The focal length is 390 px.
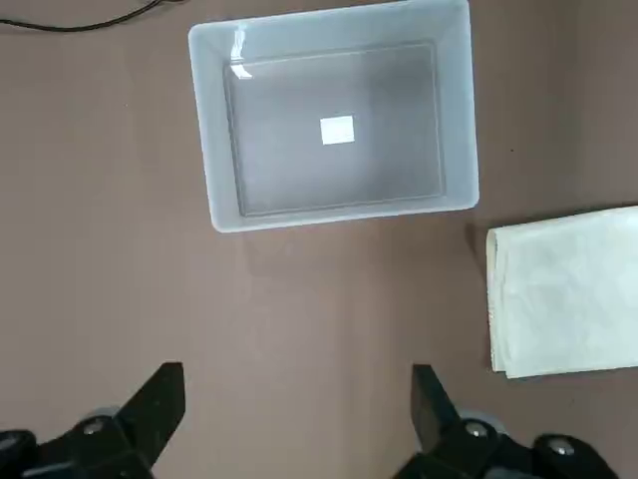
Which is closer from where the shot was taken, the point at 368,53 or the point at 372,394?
the point at 368,53

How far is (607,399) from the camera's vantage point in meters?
0.59

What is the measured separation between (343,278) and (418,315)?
0.13 m

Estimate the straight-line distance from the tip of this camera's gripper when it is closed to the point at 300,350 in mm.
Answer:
452

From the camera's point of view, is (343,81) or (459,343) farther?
(459,343)

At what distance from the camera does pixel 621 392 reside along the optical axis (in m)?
0.59

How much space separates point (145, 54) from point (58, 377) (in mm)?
514

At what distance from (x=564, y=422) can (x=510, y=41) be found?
576 mm

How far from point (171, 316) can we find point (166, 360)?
0.07 meters

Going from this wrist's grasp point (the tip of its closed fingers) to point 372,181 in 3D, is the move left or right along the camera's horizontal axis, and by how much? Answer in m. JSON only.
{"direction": "right", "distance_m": 0.083}

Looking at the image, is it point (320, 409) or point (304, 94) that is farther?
point (320, 409)

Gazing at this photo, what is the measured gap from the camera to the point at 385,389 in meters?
0.60

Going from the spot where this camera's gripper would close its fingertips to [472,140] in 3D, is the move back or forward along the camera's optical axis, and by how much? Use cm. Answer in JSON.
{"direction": "forward", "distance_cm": 30.1}

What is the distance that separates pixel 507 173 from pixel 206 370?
540 millimetres

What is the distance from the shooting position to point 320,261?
0.58 meters

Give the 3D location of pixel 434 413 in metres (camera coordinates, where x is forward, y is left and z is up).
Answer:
(0.108, -0.032, -0.047)

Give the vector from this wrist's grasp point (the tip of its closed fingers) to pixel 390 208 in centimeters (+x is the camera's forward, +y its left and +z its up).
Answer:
(34.5, -9.8, 9.8)

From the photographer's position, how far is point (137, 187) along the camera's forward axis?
56.9 cm

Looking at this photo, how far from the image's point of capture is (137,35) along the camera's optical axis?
54.3cm

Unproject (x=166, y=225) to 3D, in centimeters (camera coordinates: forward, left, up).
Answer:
(57.5, 22.9, 3.0)

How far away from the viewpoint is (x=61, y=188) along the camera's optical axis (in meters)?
0.57

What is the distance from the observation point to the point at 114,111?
55.6 cm

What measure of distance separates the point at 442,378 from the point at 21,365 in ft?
2.17

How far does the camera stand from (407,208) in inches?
19.10

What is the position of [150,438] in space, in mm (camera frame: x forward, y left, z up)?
(114, 51, -57)
